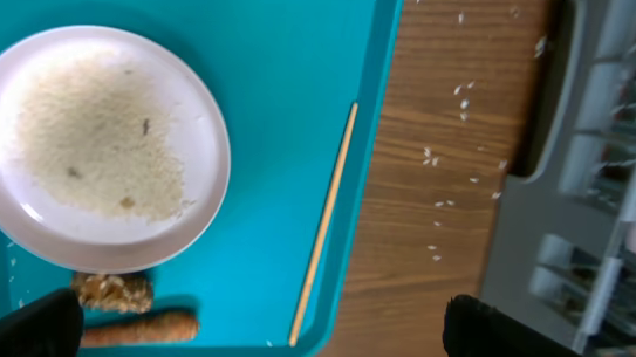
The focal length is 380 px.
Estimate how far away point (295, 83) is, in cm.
30.1
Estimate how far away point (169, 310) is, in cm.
34.7
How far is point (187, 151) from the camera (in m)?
0.299
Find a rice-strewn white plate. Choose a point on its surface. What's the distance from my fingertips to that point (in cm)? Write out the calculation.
Where the fingertips would meet: pixel (261, 310), depth ~ 9.5 cm
Rice-strewn white plate: pixel (88, 240), depth ~ 30.9 cm
Forward = object depth - fingertip depth = 30.9 - 9.5 = 21.4 cm
Right of the fingertips ~ -14.3 cm
Down from the fingertips ~ 1.9 cm
Total distance = sqrt(forward**2 + right**2 + down**2) = sqrt(21.4**2 + (-14.3)**2 + 1.9**2) = 25.8 cm
